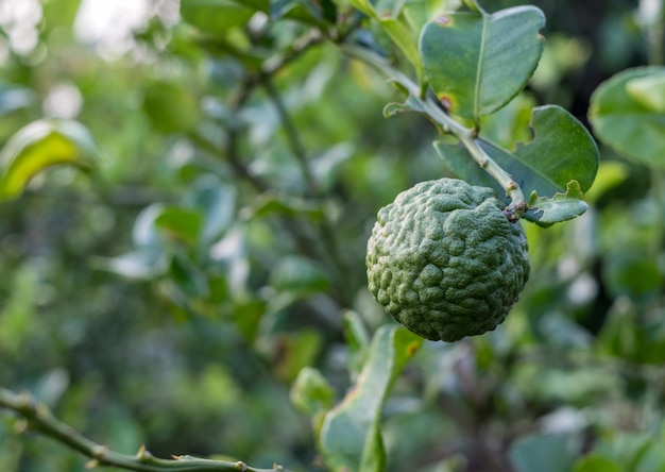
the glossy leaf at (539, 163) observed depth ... 41.7cm
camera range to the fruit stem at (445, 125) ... 42.3cm
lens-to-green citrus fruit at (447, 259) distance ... 37.6cm
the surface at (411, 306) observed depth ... 38.0cm
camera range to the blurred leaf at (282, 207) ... 62.9cm
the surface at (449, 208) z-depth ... 38.2cm
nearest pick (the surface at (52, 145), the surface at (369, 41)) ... the surface at (369, 41)
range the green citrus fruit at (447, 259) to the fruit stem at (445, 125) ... 6.6cm
